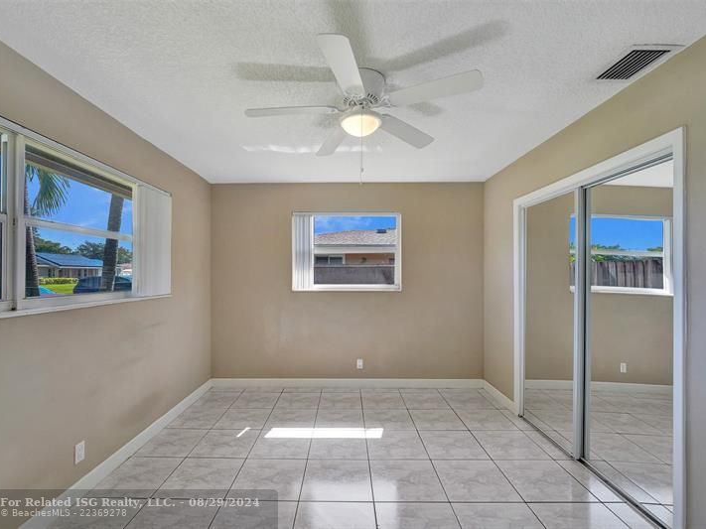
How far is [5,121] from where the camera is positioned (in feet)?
5.45

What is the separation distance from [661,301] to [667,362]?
337 mm

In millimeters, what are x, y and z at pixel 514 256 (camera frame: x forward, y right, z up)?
(3582, 1646, 81)

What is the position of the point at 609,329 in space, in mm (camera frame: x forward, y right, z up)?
(2479, 1790, -453)

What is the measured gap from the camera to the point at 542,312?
3216mm

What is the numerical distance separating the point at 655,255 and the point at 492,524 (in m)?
1.82

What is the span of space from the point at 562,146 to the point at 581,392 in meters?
1.92

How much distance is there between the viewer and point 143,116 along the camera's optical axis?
2.46m

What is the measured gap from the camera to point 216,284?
14.3 ft

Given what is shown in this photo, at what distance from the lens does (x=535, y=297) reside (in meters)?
3.31

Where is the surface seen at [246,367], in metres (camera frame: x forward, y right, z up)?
(4.33, -1.35, -1.31)

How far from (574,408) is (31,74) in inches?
163

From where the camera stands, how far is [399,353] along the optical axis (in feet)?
14.3

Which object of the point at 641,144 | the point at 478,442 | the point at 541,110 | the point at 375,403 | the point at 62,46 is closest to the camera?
the point at 62,46

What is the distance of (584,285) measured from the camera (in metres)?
2.66

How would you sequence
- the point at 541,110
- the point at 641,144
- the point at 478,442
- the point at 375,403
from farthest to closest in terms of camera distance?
the point at 375,403, the point at 478,442, the point at 541,110, the point at 641,144

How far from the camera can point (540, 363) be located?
323 centimetres

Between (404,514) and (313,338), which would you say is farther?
(313,338)

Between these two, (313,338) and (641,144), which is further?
(313,338)

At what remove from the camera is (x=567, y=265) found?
2.87m

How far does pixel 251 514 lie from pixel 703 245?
2784 mm

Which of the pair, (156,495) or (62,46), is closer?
(62,46)

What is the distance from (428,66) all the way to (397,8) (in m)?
0.45
